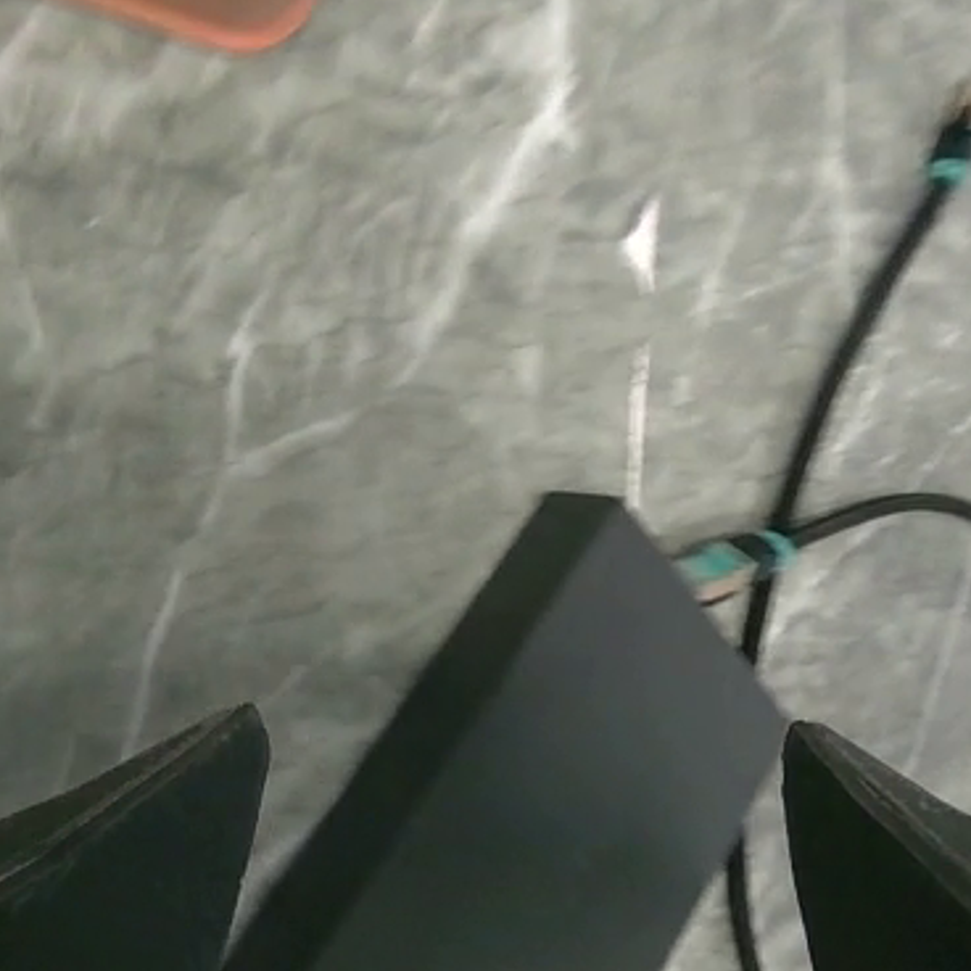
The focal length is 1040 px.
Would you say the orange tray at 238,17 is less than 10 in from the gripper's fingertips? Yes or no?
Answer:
Yes.
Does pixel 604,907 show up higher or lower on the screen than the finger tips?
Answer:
Lower.
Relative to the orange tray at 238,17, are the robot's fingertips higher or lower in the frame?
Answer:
Lower.
